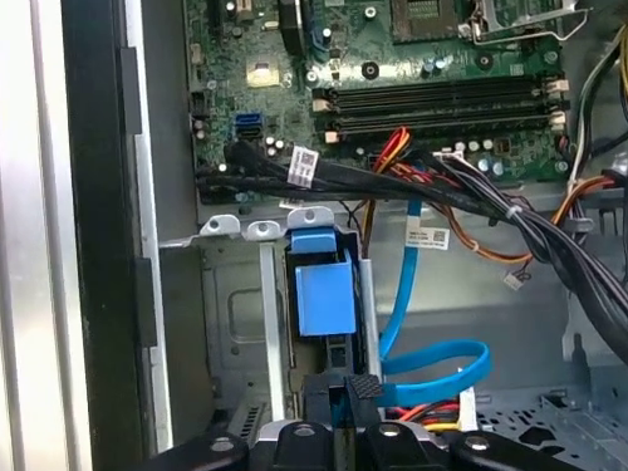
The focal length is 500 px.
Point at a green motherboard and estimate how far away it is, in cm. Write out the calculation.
Pixel: (377, 55)
Edges: (189, 41), (557, 41)
Size in the image = 557 - 189 = 368 px
Actual size: about 24.1 cm
Distance = focal length * actual size / size in the image = 500 * 24.1 / 368 = 32.7 cm
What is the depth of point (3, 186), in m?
0.353
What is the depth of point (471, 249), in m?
0.316
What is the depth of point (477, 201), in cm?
27.0
